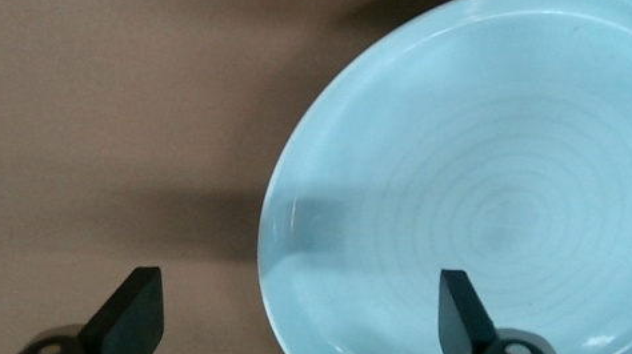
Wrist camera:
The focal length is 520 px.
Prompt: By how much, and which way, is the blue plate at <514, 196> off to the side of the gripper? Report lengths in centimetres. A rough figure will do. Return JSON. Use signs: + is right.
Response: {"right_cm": 8}

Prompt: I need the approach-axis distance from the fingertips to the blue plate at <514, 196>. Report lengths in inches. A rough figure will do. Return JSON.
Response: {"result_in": 1}

